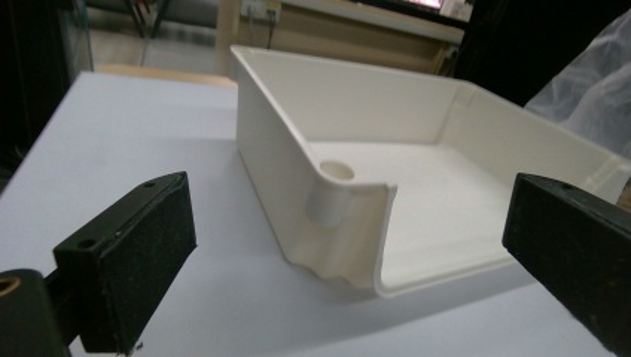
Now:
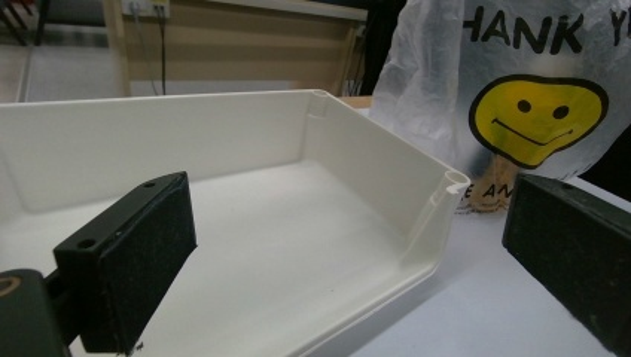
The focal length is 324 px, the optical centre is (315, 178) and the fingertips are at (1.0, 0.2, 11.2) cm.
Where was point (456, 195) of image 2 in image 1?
[627, 173]
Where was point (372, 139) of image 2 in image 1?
[524, 128]
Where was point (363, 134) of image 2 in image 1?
[513, 124]
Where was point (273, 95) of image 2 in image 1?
[420, 80]
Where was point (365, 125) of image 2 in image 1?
[517, 116]
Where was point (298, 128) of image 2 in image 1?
[440, 114]
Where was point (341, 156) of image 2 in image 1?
[481, 144]
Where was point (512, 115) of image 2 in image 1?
out of view
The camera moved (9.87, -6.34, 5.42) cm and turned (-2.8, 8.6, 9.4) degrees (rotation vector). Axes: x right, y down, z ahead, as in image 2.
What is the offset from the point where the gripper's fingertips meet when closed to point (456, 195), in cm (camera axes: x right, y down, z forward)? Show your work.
Match in image 1: (627, 173)
Lens distortion: small
With the camera's turn undone = (627, 173) rotated by (2.8, -8.6, -9.4) degrees = (541, 117)
Disparity in x = 541 − 456 = 85 px
Pixels from centre = 541 − 315 = 226 px
Depth = (focal length × move right − pixels from centre × move ahead) ÷ disparity = (324 × 9.87 − 226 × 5.42) ÷ 85 = (3197.88 − 1224.92) ÷ 85 = 1972.96 ÷ 85 = 23.2 cm
Right of the camera = (x − centre x) × depth ÷ focal length = (456 − 315) × 23.2 ÷ 324 = 10.1 cm
Down from the camera = (y − centre y) × depth ÷ focal length = (195 − 178) × 23.2 ÷ 324 = 1.2 cm
Offset = (right, down, depth) − fingertips = (10.1, 1.2, 23.2) − (1.0, 0.2, 11.2) = (9.1, 1.0, 12.0) cm
Between the fingers? no
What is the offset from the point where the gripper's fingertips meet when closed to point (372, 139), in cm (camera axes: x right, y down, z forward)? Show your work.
Match in image 1: (524, 128)
Lens distortion: small
With the camera's turn undone = (524, 128) rotated by (2.8, -8.6, -9.4) degrees = (452, 89)
Disparity in x = 452 − 372 = 80 px
Pixels from centre = 452 − 315 = 137 px
Depth = (focal length × move right − pixels from centre × move ahead) ÷ disparity = (324 × 9.87 − 137 × 5.42) ÷ 80 = (3197.88 − 742.54) ÷ 80 = 2455.34 ÷ 80 = 30.7 cm
Right of the camera = (x − centre x) × depth ÷ focal length = (372 − 315) × 30.7 ÷ 324 = 5.4 cm
Down from the camera = (y − centre y) × depth ÷ focal length = (139 − 178) × 30.7 ÷ 324 = -3.7 cm
Offset = (right, down, depth) − fingertips = (5.4, -3.7, 30.7) − (1.0, 0.2, 11.2) = (4.4, -3.9, 19.5) cm
Between the fingers? no
